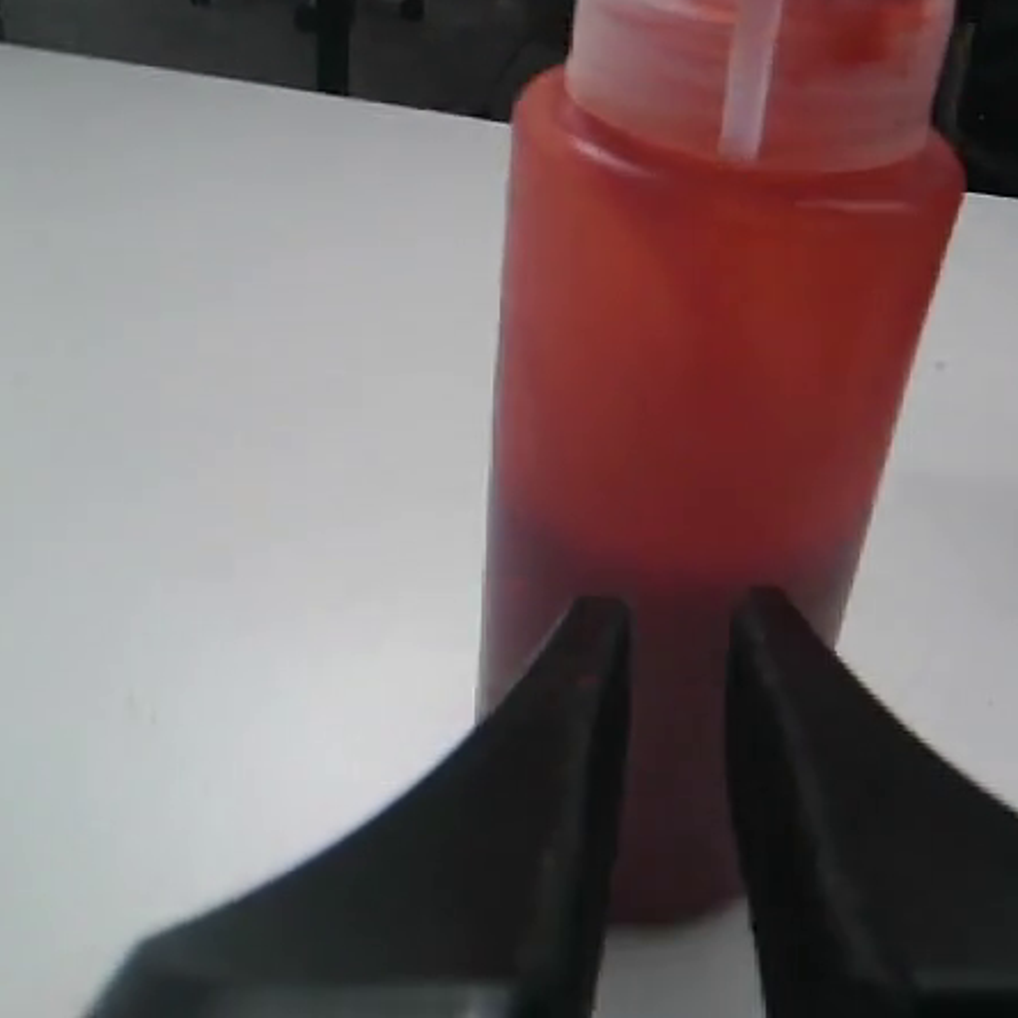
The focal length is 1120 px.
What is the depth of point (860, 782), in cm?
8.1
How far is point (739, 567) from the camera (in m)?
0.173
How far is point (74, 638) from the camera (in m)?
0.256
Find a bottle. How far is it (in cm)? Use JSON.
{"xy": [721, 356], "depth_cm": 15.3}
